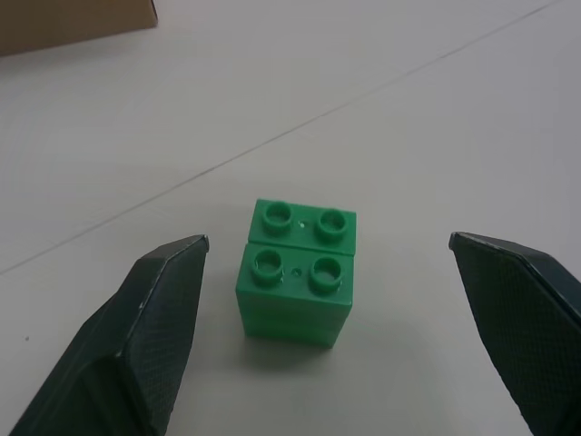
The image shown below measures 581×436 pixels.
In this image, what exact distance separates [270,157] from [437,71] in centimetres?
11.8

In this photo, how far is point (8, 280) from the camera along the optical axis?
12.5 centimetres

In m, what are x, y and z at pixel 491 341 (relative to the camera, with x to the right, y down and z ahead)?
(0.045, 0.027, 0.079)

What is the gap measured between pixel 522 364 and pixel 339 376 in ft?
0.169

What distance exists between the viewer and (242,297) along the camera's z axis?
94mm

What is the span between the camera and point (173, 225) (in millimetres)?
139

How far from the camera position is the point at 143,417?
0.060m

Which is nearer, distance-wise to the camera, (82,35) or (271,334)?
(271,334)

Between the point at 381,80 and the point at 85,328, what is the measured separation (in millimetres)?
189

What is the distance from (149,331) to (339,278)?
0.152ft

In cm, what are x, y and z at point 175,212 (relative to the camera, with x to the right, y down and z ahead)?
(-4.6, -0.3, 14.3)

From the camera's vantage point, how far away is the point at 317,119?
0.179m

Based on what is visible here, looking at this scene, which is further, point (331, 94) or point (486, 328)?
point (331, 94)

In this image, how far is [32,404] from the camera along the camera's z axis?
5.2cm

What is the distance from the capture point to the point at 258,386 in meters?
0.104

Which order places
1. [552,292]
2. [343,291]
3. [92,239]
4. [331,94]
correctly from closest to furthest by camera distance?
[552,292], [343,291], [92,239], [331,94]

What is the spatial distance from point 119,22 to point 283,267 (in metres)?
0.223

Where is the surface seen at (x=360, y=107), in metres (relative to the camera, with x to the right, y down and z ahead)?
(0.036, -0.058, 0.184)

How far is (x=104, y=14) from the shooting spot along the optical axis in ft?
0.732

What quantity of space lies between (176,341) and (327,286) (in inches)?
1.46

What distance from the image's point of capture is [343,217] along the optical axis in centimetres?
10.1

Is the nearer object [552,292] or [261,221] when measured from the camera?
[552,292]

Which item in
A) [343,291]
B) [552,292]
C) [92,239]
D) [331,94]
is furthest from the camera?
[331,94]
